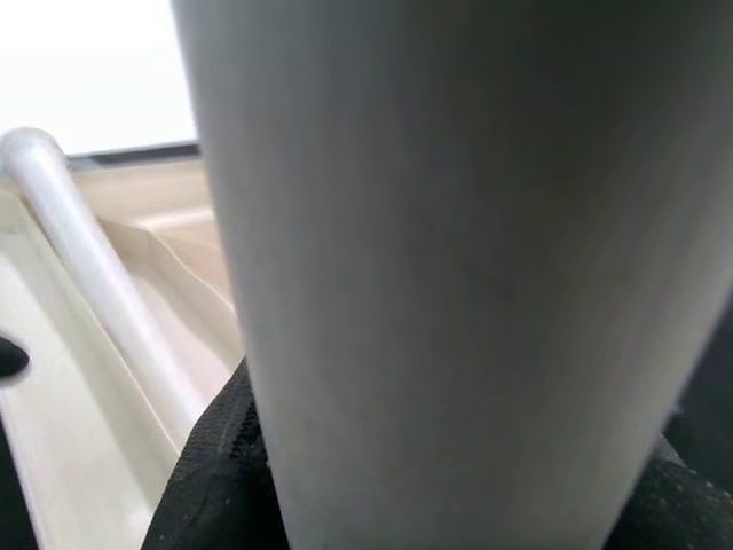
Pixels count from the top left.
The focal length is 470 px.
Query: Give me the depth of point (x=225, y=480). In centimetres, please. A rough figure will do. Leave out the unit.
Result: 6
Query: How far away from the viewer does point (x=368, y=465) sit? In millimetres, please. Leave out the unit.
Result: 62
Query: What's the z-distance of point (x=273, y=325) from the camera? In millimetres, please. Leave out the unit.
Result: 61
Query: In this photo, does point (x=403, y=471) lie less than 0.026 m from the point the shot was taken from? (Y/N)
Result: N
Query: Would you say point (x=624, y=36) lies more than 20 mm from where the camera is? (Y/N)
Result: Y
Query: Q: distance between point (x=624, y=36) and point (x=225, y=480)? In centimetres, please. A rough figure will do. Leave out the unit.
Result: 7
